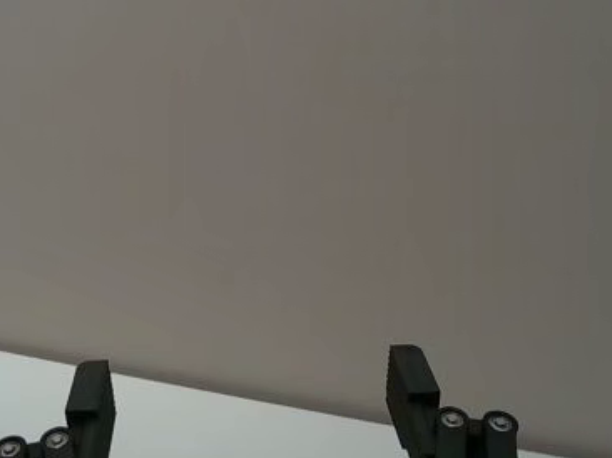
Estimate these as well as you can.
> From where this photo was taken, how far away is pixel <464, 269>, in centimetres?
38.8 centimetres
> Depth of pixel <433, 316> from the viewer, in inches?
15.9 inches
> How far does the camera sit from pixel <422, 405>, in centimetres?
15.5 centimetres
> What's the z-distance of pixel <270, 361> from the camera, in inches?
17.2 inches
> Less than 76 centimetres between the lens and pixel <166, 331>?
yes
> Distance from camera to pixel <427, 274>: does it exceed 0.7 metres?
no
